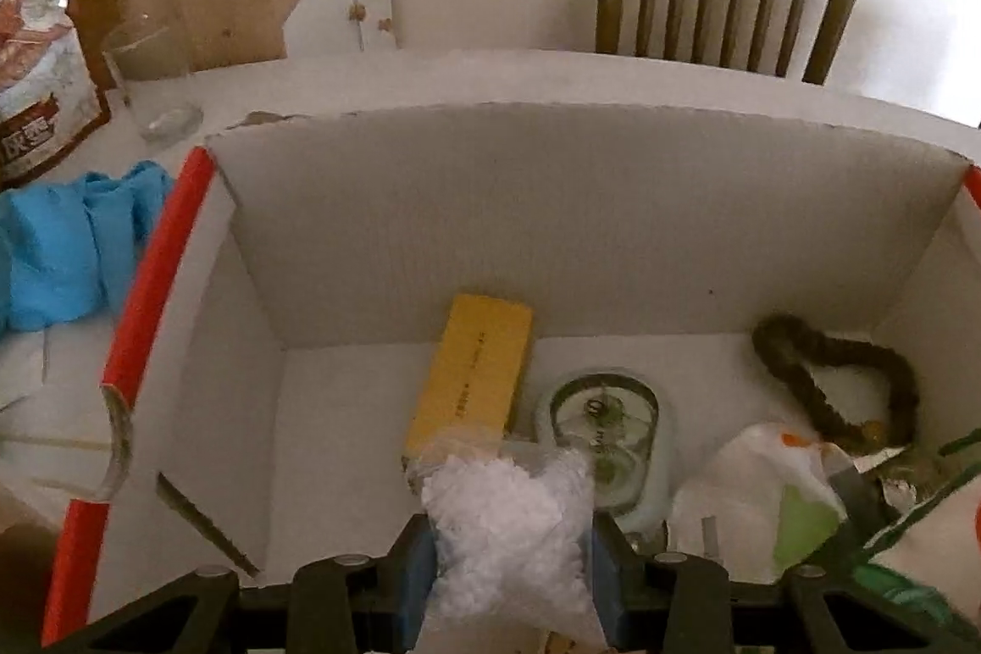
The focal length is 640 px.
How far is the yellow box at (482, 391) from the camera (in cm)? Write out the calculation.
True size ≈ 3.0 cm
Endpoints: (429, 373), (514, 402)
Apparent size = √((514 - 429)² + (402 - 373)²) = 90 px
Depth = focal length · true size / apparent size = 640 · 3.0 / 90 = 21.3 cm
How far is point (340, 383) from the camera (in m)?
0.247
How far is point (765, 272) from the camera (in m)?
0.234
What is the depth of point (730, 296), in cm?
24.5
